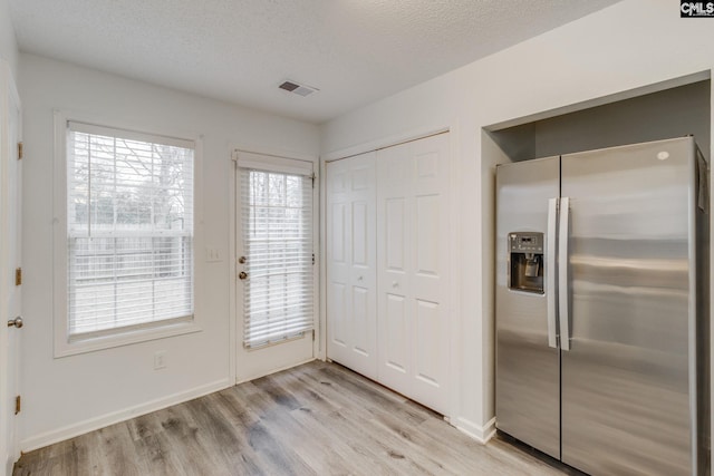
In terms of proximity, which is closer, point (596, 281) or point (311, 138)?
point (596, 281)

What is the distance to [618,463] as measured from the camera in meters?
1.68

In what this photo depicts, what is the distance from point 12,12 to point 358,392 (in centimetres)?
316

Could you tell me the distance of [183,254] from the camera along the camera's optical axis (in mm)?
2689

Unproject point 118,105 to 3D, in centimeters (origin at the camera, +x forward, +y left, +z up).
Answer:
(239, 166, 93)

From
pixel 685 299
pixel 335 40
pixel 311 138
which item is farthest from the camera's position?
pixel 311 138

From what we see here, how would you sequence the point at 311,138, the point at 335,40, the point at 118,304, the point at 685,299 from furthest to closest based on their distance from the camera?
the point at 311,138
the point at 118,304
the point at 335,40
the point at 685,299

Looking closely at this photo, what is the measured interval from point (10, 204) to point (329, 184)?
2.29 metres

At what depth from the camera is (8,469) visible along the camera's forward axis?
1.75m

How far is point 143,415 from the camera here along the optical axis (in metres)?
2.47

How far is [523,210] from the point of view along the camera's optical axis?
2.03 meters

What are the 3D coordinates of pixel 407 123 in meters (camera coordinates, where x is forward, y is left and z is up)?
(2.63, -0.39, 0.88)

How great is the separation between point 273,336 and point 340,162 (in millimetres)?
1769

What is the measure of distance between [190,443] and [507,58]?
3.09 metres

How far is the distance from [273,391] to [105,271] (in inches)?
61.3

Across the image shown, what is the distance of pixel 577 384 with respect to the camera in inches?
71.6

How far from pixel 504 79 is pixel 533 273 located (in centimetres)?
119

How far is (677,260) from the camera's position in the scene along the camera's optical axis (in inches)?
59.3

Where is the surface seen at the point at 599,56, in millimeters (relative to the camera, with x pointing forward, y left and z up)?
(1715, -1218, 913)

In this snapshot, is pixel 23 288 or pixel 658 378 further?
pixel 23 288

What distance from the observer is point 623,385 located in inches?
65.5

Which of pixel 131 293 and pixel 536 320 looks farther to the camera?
pixel 131 293

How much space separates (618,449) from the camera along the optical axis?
168 cm
